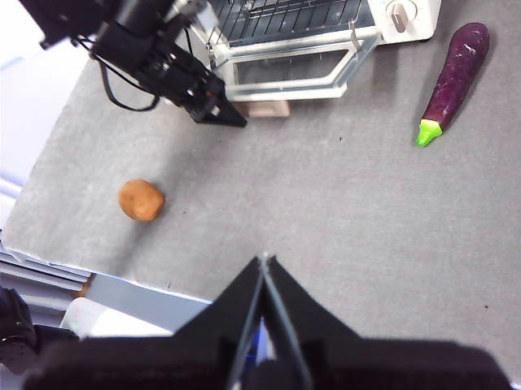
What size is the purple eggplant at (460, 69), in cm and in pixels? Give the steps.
Real size ≈ 14.8 cm
Edge pixels: (435, 137), (478, 23)
Apparent size = √((478 - 435)² + (137 - 23)²) = 122 px
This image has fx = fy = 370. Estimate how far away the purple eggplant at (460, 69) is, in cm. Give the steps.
Depth = focal length × real size / apparent size = 370 × 14.8 / 122 = 44.9 cm
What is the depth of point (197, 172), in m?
0.62
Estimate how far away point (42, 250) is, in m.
0.73
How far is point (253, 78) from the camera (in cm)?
64.2
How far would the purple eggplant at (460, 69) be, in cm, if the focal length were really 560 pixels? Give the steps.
Depth = focal length × real size / apparent size = 560 × 14.8 / 122 = 67.9 cm
